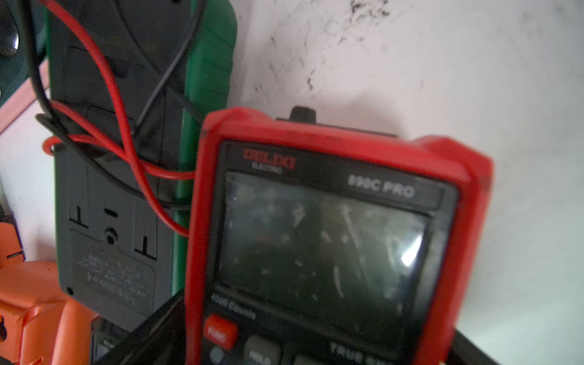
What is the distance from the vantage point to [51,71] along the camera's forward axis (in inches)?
3.73

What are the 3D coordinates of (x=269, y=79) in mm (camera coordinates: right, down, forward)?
(-12, -48, 103)

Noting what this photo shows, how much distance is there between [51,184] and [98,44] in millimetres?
145

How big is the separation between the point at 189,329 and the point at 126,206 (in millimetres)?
64

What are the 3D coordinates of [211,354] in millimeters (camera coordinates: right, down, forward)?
(-27, 54, 68)

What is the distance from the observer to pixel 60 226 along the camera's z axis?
0.115 meters

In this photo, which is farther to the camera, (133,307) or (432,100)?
(133,307)

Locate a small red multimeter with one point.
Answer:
[331,236]

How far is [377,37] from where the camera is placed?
8.8 cm

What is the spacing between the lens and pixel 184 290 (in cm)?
7.6

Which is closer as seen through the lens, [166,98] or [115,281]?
[166,98]

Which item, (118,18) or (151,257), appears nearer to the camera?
(118,18)

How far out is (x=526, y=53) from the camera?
7.6cm

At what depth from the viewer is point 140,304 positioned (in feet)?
0.353

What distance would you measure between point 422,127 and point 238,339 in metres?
0.103

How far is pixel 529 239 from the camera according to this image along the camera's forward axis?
0.274 ft

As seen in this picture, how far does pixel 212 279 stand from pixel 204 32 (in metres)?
0.084

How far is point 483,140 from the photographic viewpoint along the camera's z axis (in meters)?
0.083
